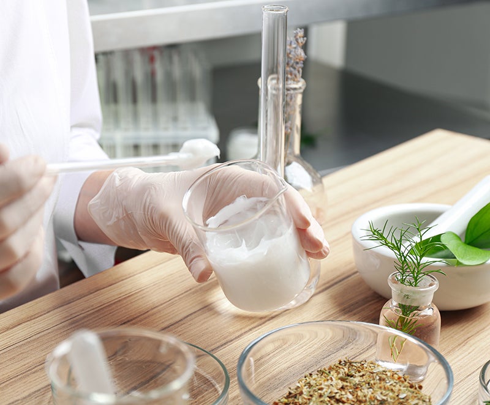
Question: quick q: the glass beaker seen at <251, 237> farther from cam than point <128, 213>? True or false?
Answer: False.

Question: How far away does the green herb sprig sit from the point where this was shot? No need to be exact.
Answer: About 63 cm.

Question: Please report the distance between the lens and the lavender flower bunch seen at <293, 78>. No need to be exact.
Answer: About 70 cm.

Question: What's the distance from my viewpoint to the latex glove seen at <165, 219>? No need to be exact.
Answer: About 66 cm.

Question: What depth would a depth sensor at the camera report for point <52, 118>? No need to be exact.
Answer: About 77 cm.

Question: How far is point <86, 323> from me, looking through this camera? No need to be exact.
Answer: About 64 cm.

